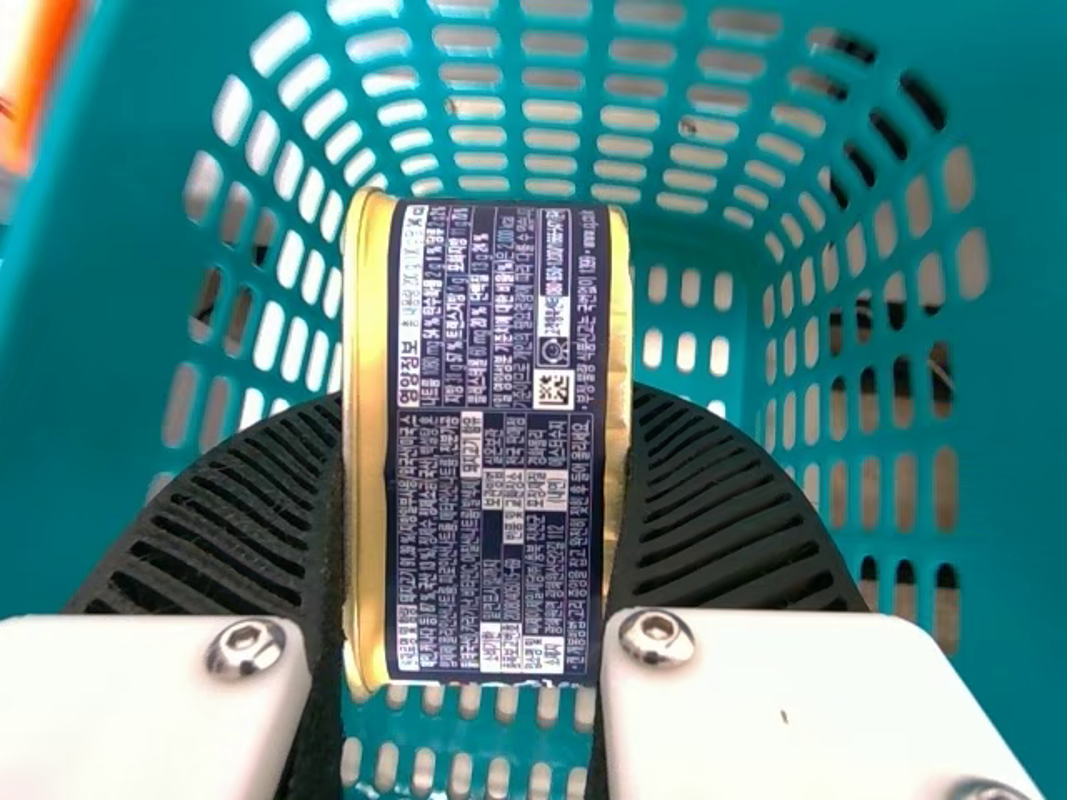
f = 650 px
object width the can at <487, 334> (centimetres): 4.8
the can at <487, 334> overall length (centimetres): 8.1
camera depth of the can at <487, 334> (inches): 4.2
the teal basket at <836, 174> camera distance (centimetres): 26.9
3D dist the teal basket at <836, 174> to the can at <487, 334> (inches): 8.8
